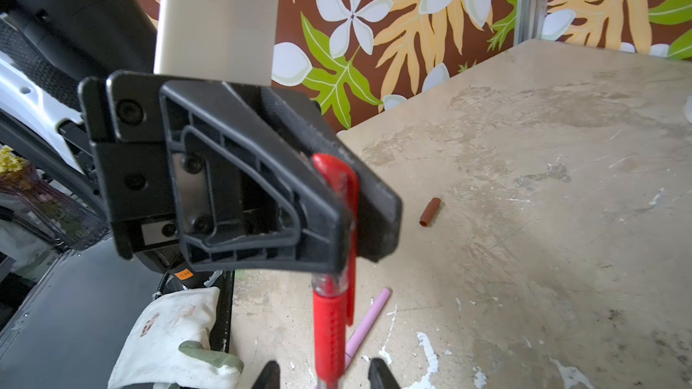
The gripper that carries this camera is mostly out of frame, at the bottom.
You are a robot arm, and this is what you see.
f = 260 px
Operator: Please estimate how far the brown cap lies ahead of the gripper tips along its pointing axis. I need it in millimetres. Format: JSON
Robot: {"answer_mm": 252}
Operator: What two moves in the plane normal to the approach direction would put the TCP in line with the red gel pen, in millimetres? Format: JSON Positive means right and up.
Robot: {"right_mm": 1, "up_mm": 30}
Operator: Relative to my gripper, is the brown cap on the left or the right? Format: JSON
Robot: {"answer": "right"}
